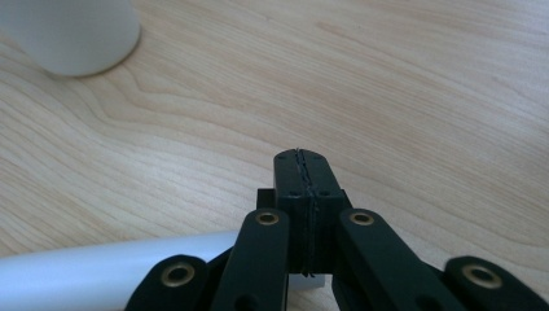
<question>Is the mug seen at 69,33 nearer to the camera than the wand seen at 102,275, or the other way round?
A) the mug B) the wand</question>
<answer>B</answer>
<question>Depth check: which is nearer the camera, the surface at 474,139 or the surface at 392,245?
A) the surface at 474,139 B) the surface at 392,245</question>
<answer>B</answer>
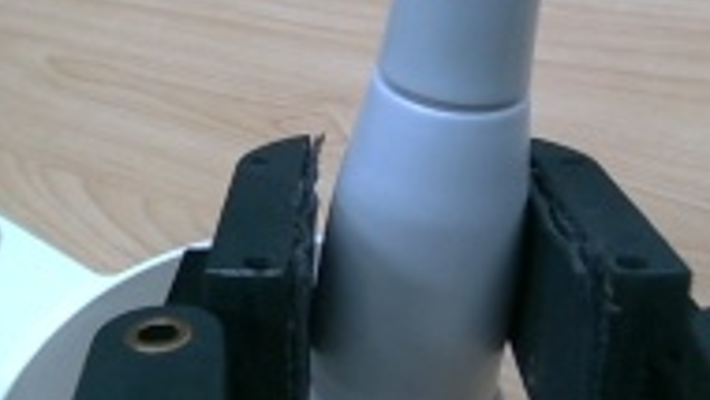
<question>Is the surface at 566,308 nearer to the camera than the surface at 106,87, or the other way round?
A) the surface at 106,87 B) the surface at 566,308</question>
<answer>B</answer>
<question>Depth check: which is nearer the camera, the surface at 24,334 or the white toothbrush seen at 450,121?
A) the surface at 24,334 B) the white toothbrush seen at 450,121</question>
<answer>B</answer>
